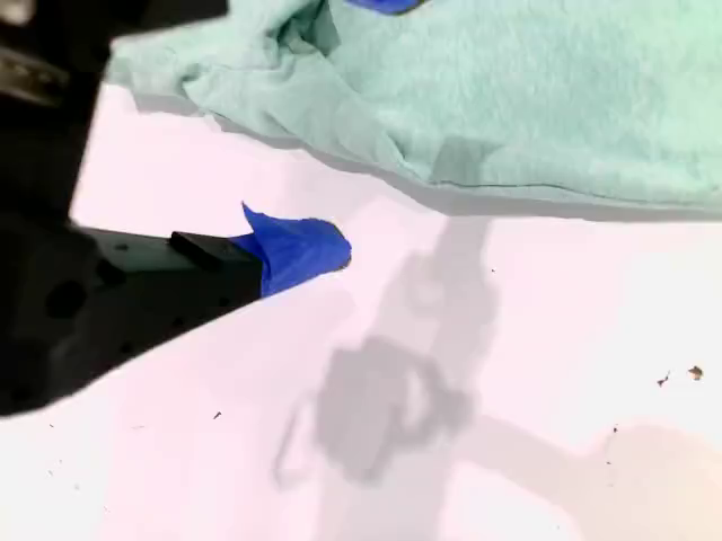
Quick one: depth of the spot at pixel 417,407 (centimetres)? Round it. 16 centimetres
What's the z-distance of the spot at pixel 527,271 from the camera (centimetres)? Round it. 15 centimetres
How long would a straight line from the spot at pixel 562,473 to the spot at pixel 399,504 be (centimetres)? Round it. 5 centimetres
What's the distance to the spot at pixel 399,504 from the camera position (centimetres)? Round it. 16 centimetres
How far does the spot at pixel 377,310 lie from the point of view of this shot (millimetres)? 179 millimetres
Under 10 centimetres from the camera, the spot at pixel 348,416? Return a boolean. false
